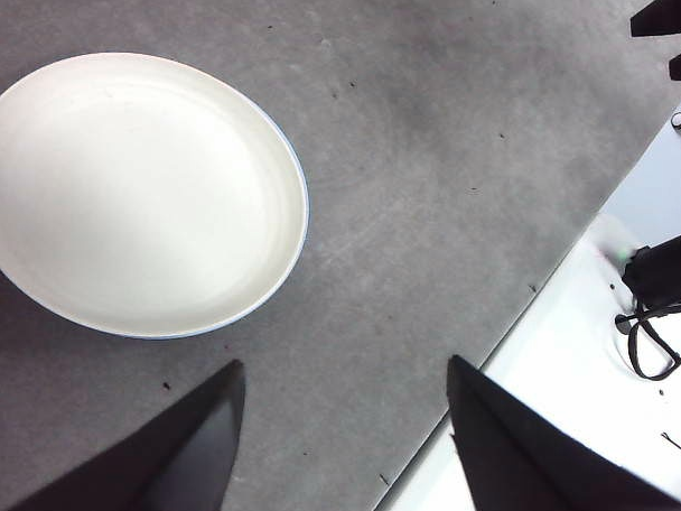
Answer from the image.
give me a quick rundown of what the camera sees A round, shallow white dish with a thin blue rim sits on a mottled grey surface with small dark specks on it. Two dark, blurry gripper fingers come in from the bottom edge. On the right there's a white area with a black object that has a cable or strap looped on it, plus part of something black in the top corner.
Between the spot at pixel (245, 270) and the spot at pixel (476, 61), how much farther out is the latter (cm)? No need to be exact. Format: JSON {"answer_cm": 19}
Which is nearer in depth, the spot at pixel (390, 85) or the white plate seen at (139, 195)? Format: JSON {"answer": "white plate seen at (139, 195)"}
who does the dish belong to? Can't tell who owns it from a photo.
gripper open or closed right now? Open, jaws are apart.
